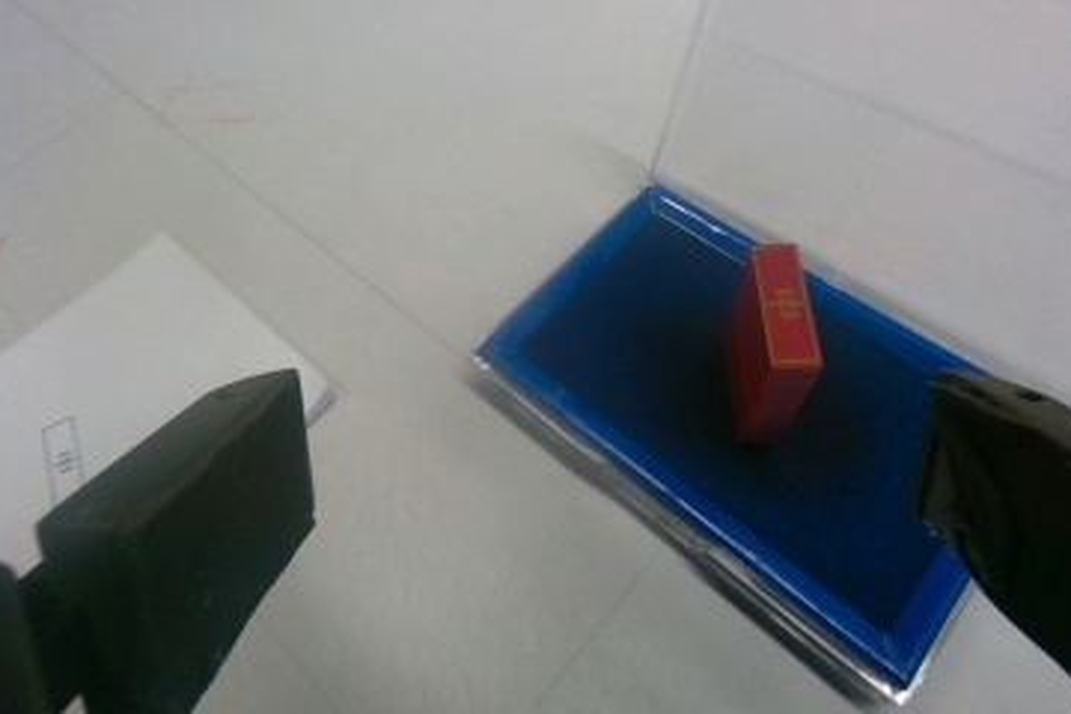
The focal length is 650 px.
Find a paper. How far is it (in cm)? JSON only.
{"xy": [87, 415], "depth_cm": 20.8}
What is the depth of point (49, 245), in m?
0.249
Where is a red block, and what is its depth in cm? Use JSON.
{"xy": [774, 343], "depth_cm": 13.5}
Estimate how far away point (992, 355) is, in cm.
19.1
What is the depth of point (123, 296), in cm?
23.1
